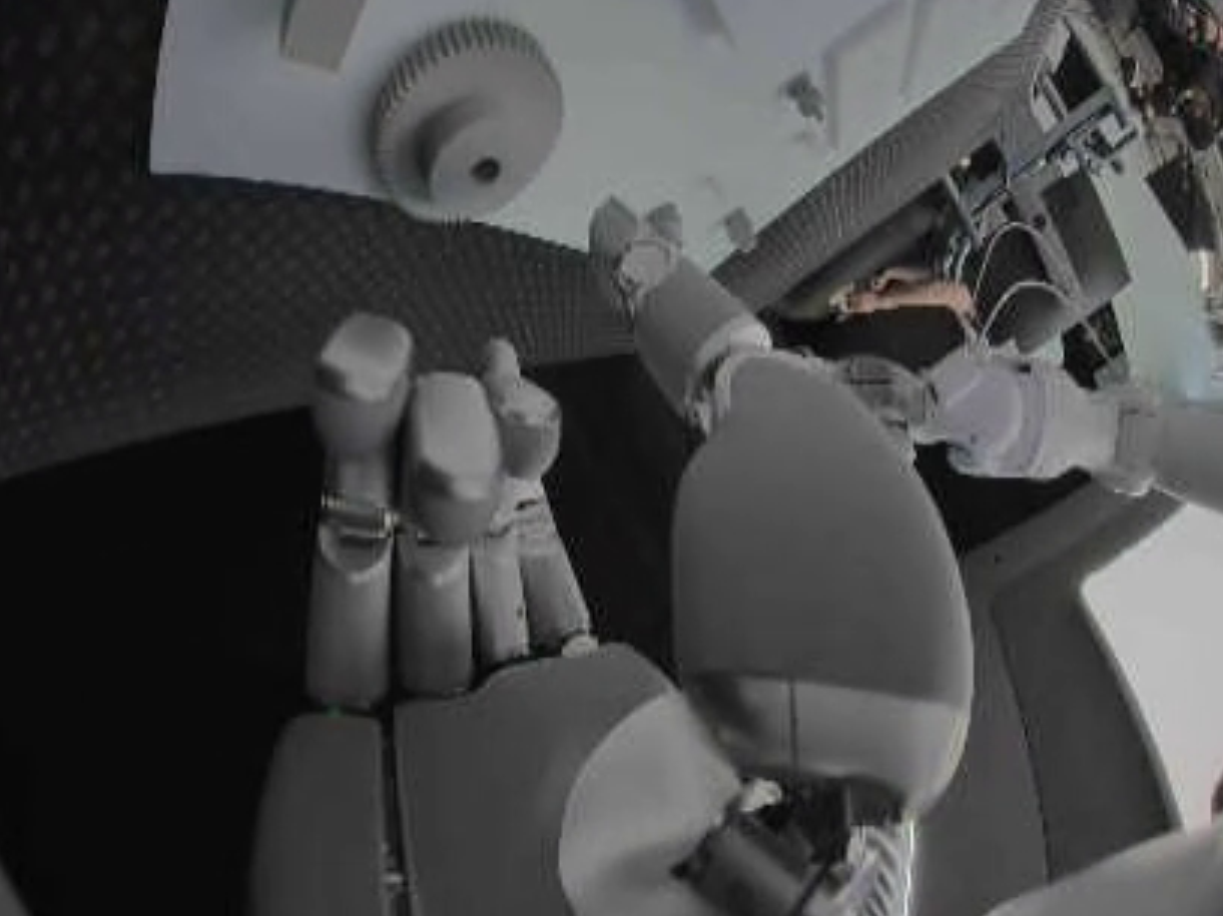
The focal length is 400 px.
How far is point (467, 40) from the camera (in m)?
0.083
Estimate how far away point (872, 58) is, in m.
0.158
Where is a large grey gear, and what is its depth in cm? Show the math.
Pixel: (461, 124)
Opposite edges: (467, 19), (467, 217)
Apparent size = 217 - 19 = 198 px
Actual size ≈ 4.9 cm
Depth = focal length × actual size / apparent size = 400 × 4.9 / 198 = 9.9 cm
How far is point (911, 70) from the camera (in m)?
0.183
